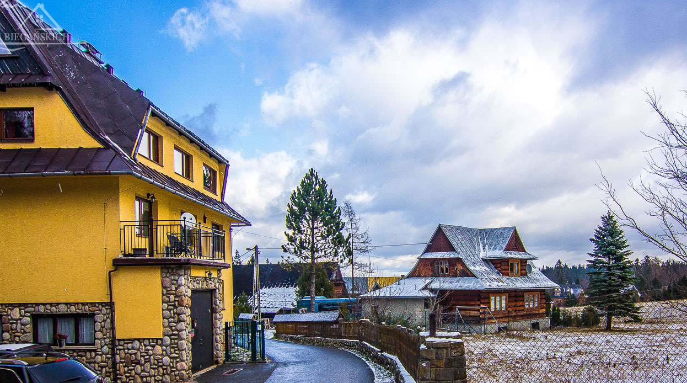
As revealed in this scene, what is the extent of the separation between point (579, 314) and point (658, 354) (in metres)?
27.1

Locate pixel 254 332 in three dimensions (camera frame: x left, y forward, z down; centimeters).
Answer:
(351, 2149, 579)

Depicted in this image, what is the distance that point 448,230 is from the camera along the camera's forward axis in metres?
43.4

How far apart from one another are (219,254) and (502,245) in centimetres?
2892

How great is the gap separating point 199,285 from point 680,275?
1427 cm

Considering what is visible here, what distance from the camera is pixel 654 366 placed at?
408 inches

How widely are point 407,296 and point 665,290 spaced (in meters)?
18.2

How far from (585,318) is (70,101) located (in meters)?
34.1

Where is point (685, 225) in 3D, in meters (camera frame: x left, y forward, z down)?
(-5.21, 7.32, 0.52)

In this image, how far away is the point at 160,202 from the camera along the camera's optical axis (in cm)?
1849

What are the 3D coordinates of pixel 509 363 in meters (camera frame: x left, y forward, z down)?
(-4.32, 12.80, 4.48)

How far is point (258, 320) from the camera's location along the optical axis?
31.2 m

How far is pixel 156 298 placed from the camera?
52.7 feet

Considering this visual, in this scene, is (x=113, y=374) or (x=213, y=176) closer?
(x=113, y=374)

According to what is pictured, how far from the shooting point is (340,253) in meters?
49.3

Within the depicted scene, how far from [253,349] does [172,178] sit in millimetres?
7275

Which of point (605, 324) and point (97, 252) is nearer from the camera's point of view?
point (97, 252)

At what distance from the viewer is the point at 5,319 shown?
16260 mm

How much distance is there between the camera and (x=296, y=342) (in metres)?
33.9

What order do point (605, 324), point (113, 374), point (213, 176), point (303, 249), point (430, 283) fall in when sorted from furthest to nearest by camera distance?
point (303, 249) > point (430, 283) > point (605, 324) > point (213, 176) > point (113, 374)

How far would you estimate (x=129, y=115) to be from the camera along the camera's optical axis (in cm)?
1876

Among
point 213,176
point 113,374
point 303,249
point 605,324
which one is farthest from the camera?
point 303,249

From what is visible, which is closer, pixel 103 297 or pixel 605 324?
pixel 103 297
